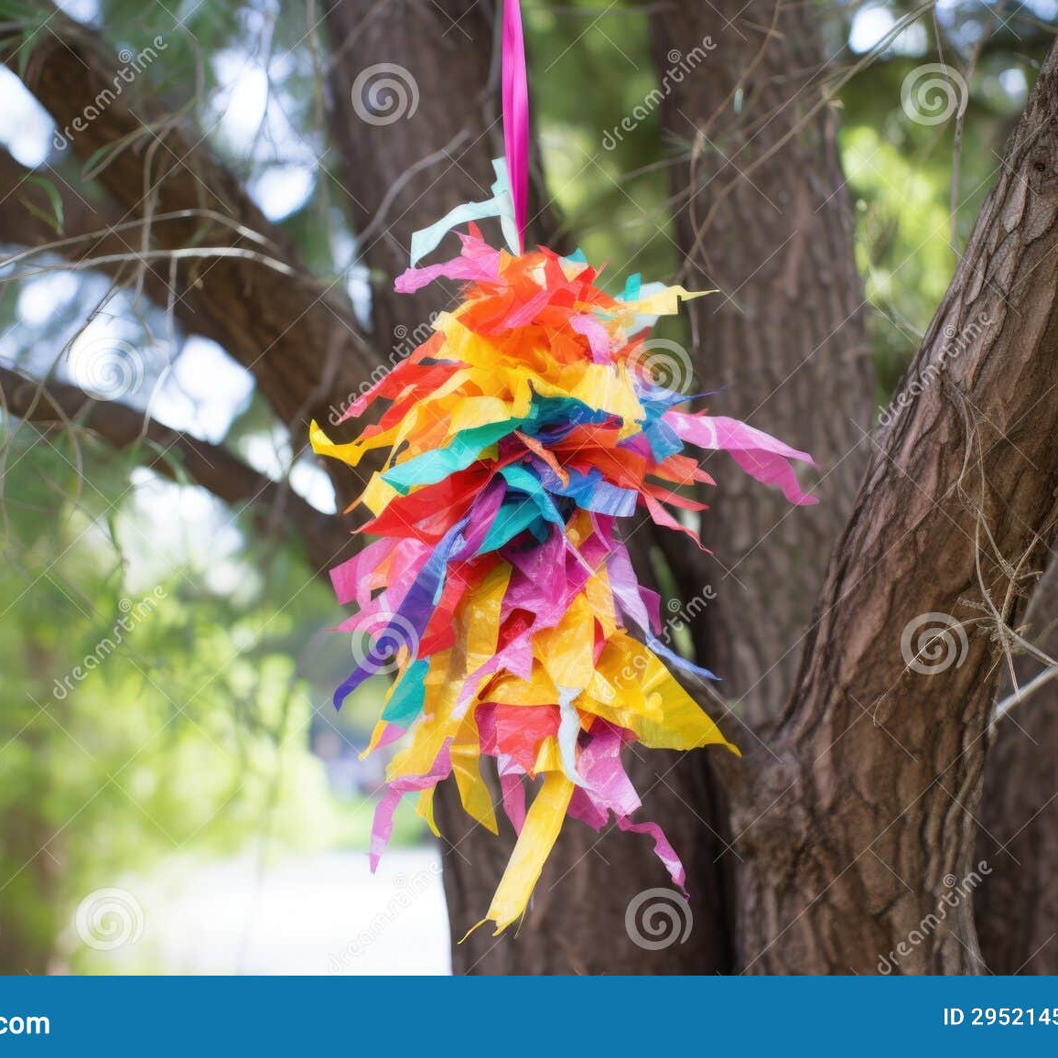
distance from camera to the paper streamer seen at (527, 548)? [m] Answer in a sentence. Seen from the camera, the paper streamer seen at (527, 548) lies at a depth of 1.16 meters.
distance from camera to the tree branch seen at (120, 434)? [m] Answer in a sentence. Seen from the camera, the tree branch seen at (120, 434) lies at a depth of 1.76 meters.
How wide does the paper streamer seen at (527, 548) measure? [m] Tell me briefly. The paper streamer seen at (527, 548) is roughly 0.32 meters across.
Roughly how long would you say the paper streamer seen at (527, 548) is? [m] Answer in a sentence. The overall length of the paper streamer seen at (527, 548) works out to 0.53 meters.
